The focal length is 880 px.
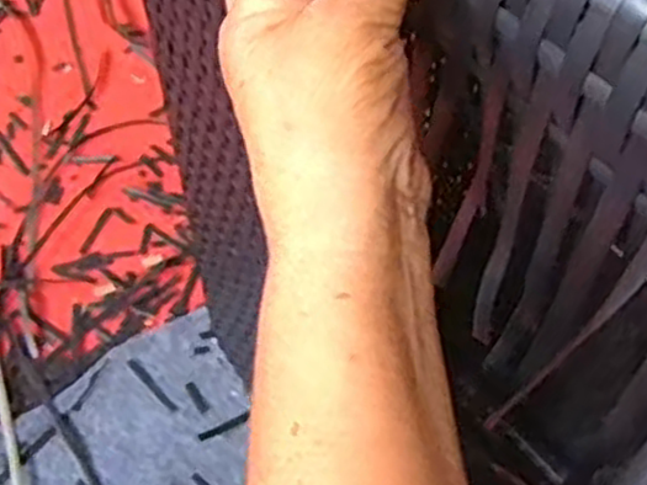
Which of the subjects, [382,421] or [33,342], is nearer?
[382,421]

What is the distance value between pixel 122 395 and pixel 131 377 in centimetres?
2.0

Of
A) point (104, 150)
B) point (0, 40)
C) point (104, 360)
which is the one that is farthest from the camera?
point (0, 40)

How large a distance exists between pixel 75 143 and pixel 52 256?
17.2 centimetres

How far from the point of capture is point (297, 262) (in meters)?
0.248

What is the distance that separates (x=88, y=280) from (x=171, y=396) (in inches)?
6.87

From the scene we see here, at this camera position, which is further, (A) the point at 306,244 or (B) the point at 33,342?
(B) the point at 33,342

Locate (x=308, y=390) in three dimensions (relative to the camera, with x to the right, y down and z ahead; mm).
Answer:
(-4, 40, 243)

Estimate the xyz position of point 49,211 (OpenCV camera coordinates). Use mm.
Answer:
(-317, -37, 1018)

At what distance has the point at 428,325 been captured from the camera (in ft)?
0.868

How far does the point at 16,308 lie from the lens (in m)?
0.942

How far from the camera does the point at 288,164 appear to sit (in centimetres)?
25.0

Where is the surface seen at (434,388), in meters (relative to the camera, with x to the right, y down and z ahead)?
(0.033, 0.043, 0.263)

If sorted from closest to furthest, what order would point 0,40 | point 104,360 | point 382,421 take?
point 382,421
point 104,360
point 0,40

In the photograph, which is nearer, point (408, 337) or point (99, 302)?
point (408, 337)

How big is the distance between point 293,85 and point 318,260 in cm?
5.1

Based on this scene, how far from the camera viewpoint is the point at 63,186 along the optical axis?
104.0 centimetres

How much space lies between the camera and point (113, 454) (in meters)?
0.858

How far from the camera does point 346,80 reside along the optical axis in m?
0.246

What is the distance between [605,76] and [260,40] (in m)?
0.101

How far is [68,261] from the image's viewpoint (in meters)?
0.980

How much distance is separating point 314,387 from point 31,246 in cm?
81.6

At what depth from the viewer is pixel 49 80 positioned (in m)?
1.153
